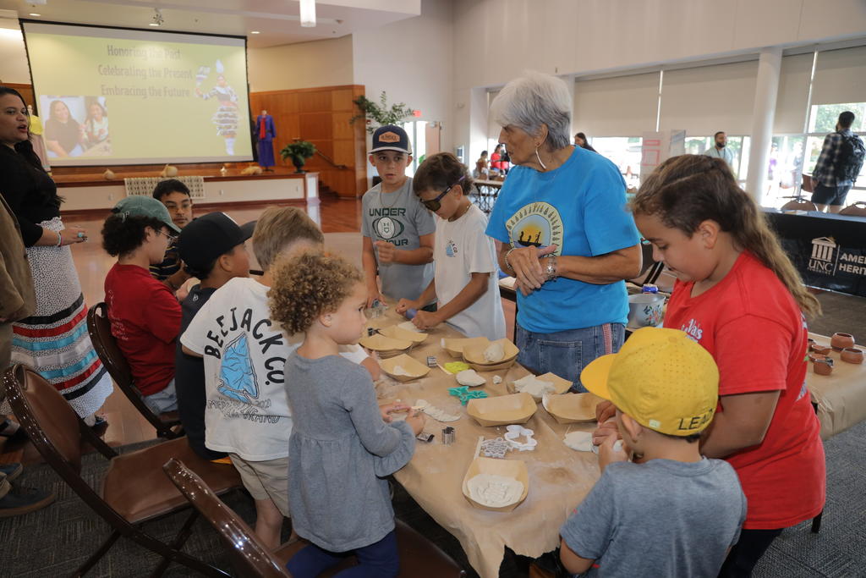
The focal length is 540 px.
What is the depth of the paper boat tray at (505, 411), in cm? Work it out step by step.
Edges: (467, 412), (536, 406)
Real size ~ 19.9 cm
Size in pixels = sqrt((536 - 467)**2 + (412 - 406)**2) = 69 px
Depth = focal length * real size / size in pixels = 540 * 19.9 / 69 = 155.7 cm
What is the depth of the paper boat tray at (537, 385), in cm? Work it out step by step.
Edges: (510, 387), (571, 385)
Real size ~ 19.1 cm
Size in pixels = sqrt((571 - 510)**2 + (387 - 385)**2) = 61 px
Depth = focal length * real size / size in pixels = 540 * 19.1 / 61 = 169.1 cm
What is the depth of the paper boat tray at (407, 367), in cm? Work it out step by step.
Edges: (377, 362), (430, 369)
Real size ~ 18.3 cm
Size in pixels = sqrt((430 - 377)**2 + (369 - 362)**2) = 53 px
Depth = focal length * real size / size in pixels = 540 * 18.3 / 53 = 186.5 cm
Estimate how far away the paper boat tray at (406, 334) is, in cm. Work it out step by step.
Edges: (380, 329), (424, 341)
Real size ~ 18.5 cm
Size in pixels = sqrt((424 - 380)**2 + (341 - 329)**2) = 46 px
Depth = focal length * real size / size in pixels = 540 * 18.5 / 46 = 217.2 cm
